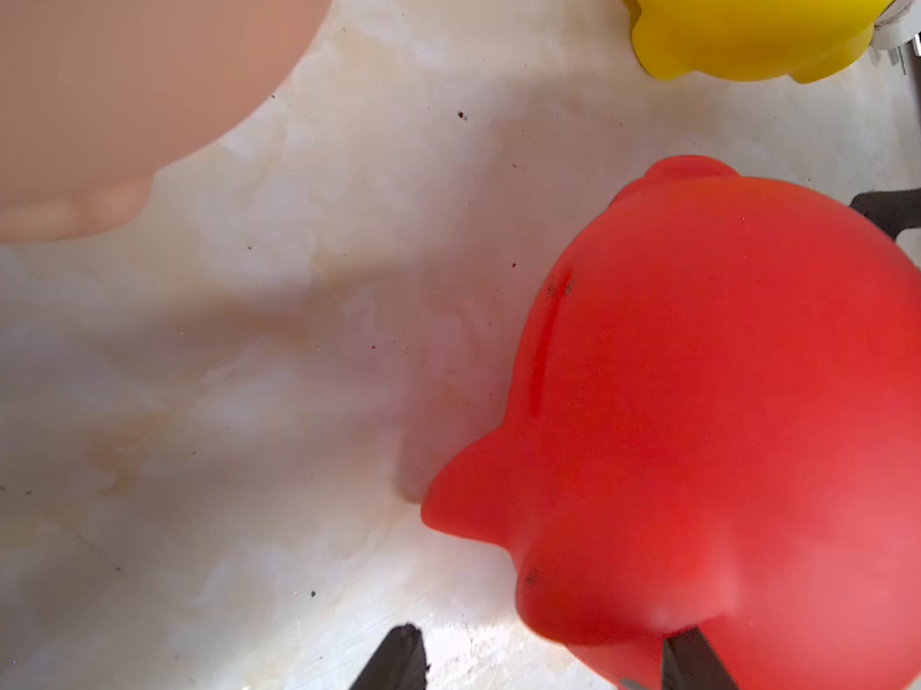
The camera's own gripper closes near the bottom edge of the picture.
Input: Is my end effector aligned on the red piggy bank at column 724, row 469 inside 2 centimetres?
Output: No.
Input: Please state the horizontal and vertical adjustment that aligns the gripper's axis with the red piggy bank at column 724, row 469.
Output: Move the gripper 3.1 centimetres right and 2.5 centimetres up.
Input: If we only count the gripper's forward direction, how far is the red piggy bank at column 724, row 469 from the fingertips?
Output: 1.3 centimetres along the approach axis.
